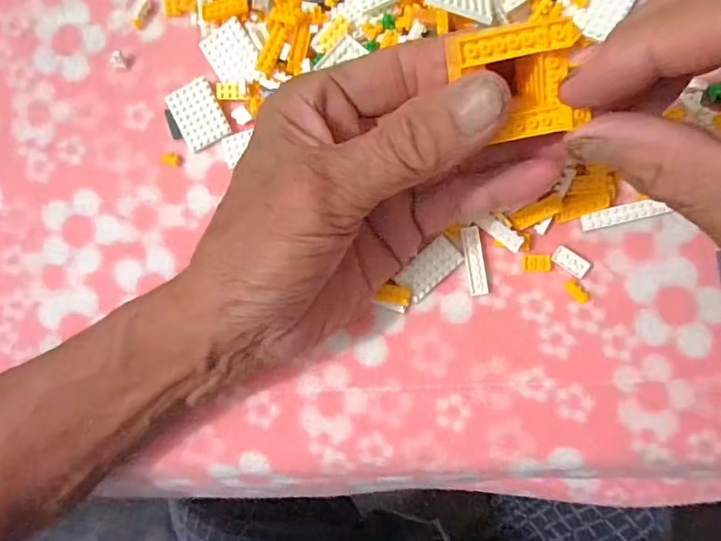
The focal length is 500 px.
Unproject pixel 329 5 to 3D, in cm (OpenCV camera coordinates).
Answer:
(-1.6, -13.4, 25.1)

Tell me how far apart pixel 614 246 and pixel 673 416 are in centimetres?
7.9

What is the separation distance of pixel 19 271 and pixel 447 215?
0.23 m

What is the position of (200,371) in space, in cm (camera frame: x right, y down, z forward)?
(-5.9, 3.7, 18.5)

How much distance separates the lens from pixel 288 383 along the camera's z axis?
0.792 feet

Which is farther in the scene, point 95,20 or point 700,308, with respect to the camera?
point 95,20

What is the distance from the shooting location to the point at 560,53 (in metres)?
0.15

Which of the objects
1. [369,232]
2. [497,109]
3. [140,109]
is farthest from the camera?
[140,109]

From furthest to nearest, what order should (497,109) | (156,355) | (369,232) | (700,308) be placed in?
(700,308), (369,232), (156,355), (497,109)

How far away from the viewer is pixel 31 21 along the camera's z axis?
0.915ft

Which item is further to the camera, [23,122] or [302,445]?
[23,122]

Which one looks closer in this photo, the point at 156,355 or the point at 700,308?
the point at 156,355

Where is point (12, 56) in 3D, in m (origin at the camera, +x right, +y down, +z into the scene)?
(-0.195, -0.120, 0.280)

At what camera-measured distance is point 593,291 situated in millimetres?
231

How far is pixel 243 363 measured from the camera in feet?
0.62

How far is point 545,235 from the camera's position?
0.23 meters

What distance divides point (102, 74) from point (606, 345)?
293mm

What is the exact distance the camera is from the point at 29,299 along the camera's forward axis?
0.863 ft

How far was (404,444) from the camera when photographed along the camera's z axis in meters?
0.23

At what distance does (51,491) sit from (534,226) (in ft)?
0.78

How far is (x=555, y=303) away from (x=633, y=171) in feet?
0.33

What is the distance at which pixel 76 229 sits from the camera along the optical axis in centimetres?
26.3

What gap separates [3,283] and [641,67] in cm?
30.1
